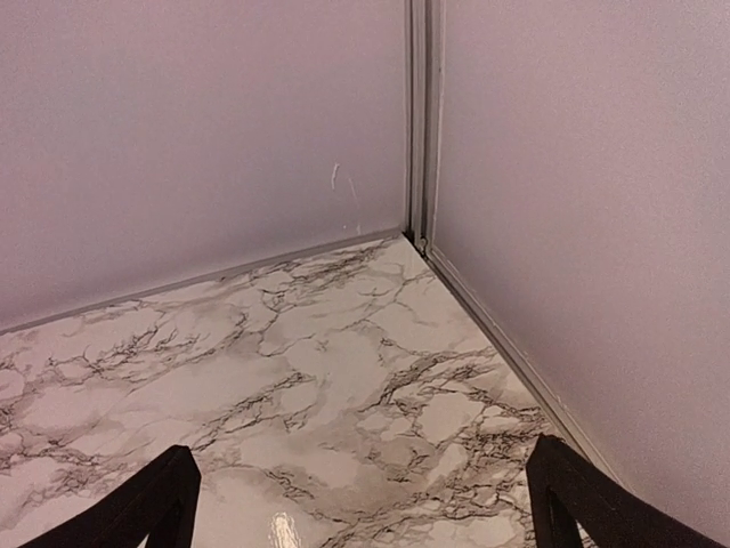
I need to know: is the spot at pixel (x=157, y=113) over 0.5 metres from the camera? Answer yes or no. No.
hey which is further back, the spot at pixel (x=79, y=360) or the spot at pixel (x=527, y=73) The spot at pixel (x=79, y=360).
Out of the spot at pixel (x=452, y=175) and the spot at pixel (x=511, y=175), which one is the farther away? The spot at pixel (x=452, y=175).
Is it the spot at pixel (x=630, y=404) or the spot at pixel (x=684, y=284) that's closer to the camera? The spot at pixel (x=684, y=284).
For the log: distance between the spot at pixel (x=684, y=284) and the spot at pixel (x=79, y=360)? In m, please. 0.55 metres.
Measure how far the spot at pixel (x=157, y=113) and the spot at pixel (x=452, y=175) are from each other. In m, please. 0.35 metres.
